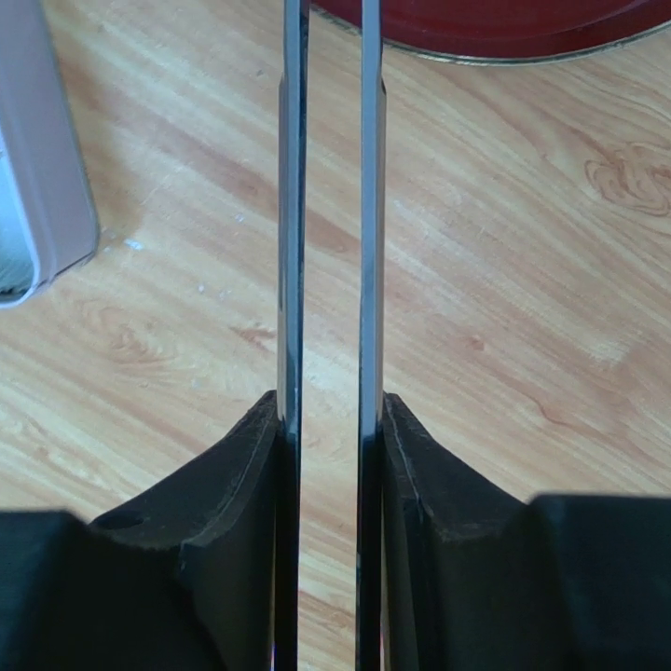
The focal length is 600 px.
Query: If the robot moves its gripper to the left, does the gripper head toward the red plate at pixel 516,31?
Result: No
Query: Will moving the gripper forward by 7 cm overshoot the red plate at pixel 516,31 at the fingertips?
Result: No
